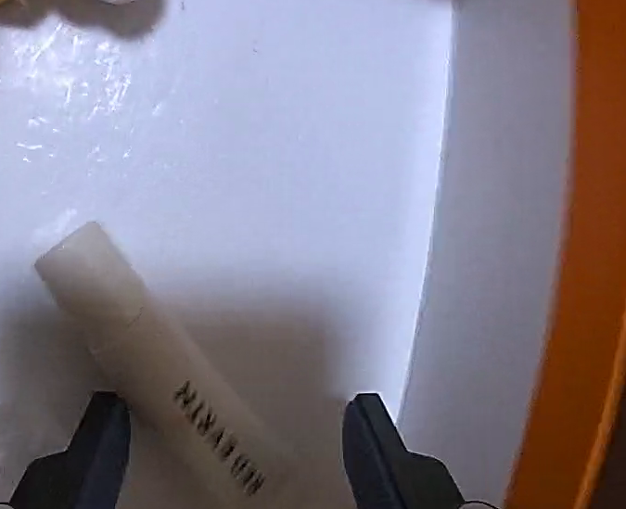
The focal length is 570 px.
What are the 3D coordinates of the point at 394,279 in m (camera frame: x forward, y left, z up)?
(0.146, -0.021, -0.006)

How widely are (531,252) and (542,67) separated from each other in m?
0.04

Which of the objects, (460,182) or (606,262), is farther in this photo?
(460,182)

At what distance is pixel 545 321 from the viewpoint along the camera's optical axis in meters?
0.11

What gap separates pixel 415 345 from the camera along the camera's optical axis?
0.491ft

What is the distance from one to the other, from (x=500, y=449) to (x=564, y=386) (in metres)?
0.02

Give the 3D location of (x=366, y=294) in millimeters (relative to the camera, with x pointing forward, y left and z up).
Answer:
(144, -14, -10)

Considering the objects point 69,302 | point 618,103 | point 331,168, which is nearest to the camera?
point 618,103

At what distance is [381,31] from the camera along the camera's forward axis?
5.43 inches

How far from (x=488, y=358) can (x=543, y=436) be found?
2.4cm

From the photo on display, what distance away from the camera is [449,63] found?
5.74 inches

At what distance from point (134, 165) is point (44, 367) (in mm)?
50

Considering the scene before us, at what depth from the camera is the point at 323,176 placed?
0.14 m

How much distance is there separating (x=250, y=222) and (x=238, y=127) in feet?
0.07

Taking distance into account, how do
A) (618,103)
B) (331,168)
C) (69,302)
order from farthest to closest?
(331,168)
(69,302)
(618,103)

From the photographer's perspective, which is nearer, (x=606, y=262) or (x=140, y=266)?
(x=606, y=262)

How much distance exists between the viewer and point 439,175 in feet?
0.48

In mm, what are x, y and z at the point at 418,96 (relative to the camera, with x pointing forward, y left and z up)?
(144, -28, 41)

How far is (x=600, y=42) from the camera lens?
0.321 feet

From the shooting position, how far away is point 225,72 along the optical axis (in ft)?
0.41

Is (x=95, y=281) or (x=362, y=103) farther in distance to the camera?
(x=362, y=103)

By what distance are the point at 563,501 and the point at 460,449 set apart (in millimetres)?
34

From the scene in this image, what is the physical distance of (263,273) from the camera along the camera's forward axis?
13.4 cm
